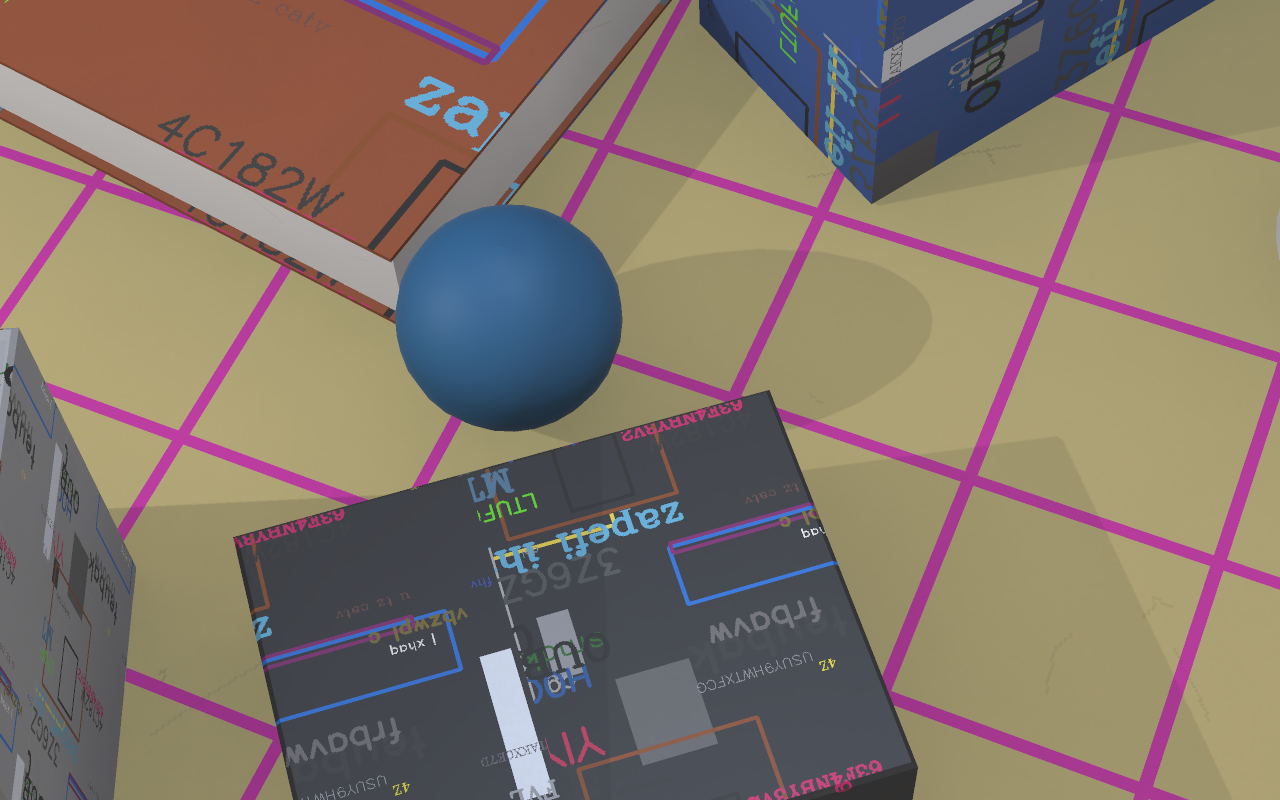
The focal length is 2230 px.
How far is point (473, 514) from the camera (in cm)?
36.0
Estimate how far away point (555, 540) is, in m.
0.357
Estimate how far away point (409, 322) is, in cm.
38.0
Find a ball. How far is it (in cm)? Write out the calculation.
Location: (508, 317)
Edge pixels: (418, 250), (598, 386)
Apparent size = √((598 - 418)² + (386 - 250)²) = 226 px
Physical size ≈ 3.9 cm
Depth = focal length × physical size / apparent size = 2230 × 3.9 / 226 = 38.5 cm
